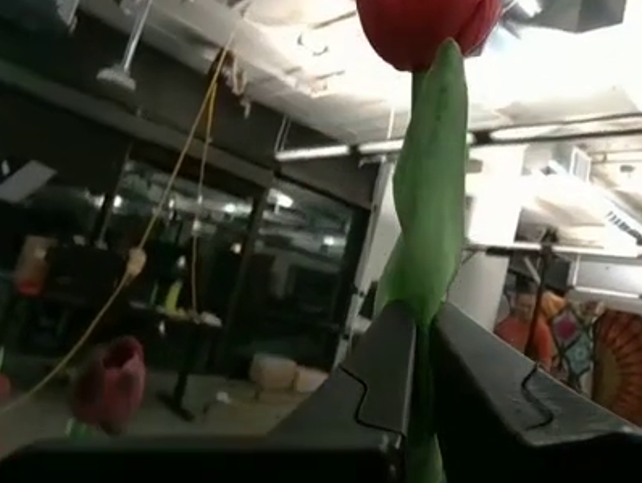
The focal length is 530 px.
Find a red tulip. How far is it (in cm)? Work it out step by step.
Location: (108, 390)
Edges: (91, 424), (133, 340)
Apparent size = √((133 − 91)² + (424 − 340)²) = 94 px
Actual size ≈ 4.4 cm
Distance = focal length × actual size ÷ apparent size = 530 × 4.4 ÷ 94 = 24.8 cm
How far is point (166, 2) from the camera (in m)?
3.595
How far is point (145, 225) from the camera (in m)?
4.311
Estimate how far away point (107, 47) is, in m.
4.084
